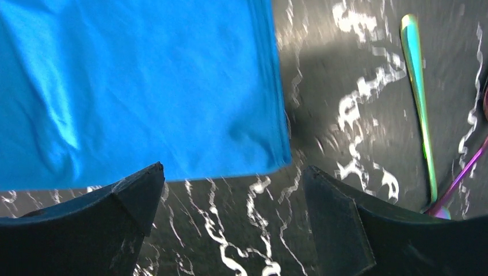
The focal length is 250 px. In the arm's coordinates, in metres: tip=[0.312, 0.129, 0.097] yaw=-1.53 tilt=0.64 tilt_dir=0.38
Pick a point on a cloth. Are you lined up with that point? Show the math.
Cloth: pixel (141, 83)
Going straight down, the gripper lands at: (256, 135)
Gap right in the image ≈ -0.110 m
Gap up in the image ≈ 0.047 m
Image right, in the arm's axes = (cos(yaw), sin(yaw)) = (cos(-1.53), sin(-1.53)) = (0.041, -0.999)
Image up, in the arm's axes = (-sin(yaw), cos(yaw)) = (0.999, 0.041)
Move = gap right × image right + gap up × image up = -0.110 × (0.041, -0.999) + 0.047 × (0.999, 0.041) = (0.042, 0.112) m
New position = tip + move = (0.312, 0.129) + (0.042, 0.112) = (0.354, 0.241) m
Distance to move = √(0.042² + 0.112²) = 0.120 m
Lined up (within 0.02 m)? 0.120 ≥ 0.02, so no
